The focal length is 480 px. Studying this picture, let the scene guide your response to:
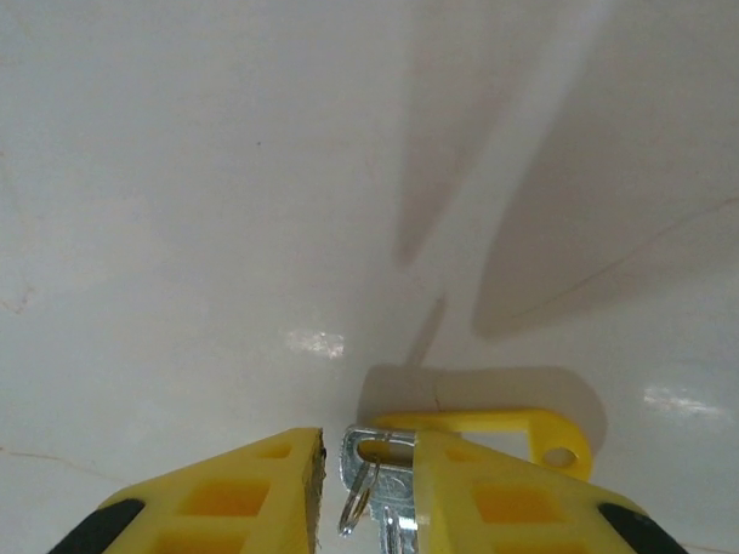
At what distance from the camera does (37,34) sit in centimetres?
10.9

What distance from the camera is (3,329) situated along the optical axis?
13.7 centimetres

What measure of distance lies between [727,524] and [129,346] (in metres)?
0.138

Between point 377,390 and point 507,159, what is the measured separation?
0.055 meters

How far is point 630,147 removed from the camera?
80 millimetres

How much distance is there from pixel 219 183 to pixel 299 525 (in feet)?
0.234

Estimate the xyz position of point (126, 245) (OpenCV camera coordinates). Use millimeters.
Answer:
(-60, -8, 116)

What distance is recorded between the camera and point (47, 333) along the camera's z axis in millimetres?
132

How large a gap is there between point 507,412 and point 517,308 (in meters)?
0.022

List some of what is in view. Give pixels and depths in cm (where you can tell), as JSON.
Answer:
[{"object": "small split ring", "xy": [357, 498]}, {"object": "silver key", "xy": [396, 501], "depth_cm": 10.7}, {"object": "yellow tag", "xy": [499, 424], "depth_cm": 9.6}]

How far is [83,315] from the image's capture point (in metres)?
0.126

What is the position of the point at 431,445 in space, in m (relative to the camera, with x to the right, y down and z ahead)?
(0.011, 0.029, 0.083)

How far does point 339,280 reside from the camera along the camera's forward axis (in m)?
0.101

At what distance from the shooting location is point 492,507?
0.071 meters

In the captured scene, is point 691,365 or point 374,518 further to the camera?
point 374,518

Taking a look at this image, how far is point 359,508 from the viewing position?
10.5 cm

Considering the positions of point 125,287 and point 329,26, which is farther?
point 125,287
